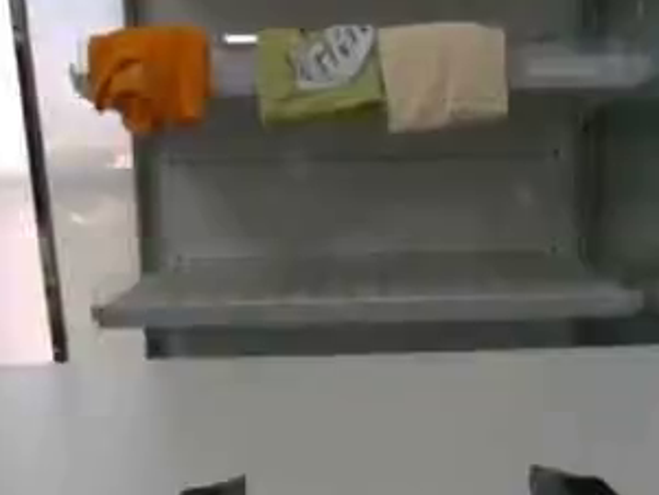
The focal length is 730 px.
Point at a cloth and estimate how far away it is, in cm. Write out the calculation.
Pixel: (447, 55)
Edge pixels: (384, 80), (506, 70)
Size in pixels = sqrt((506 - 384)^2 + (80 - 70)^2) = 122 px
Actual size: about 18.7 cm
Distance from the camera = focal length * actual size / size in pixels = 730 * 18.7 / 122 = 111.9 cm
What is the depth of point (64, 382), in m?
0.593
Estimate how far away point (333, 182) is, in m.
1.503
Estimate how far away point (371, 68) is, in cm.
109.5
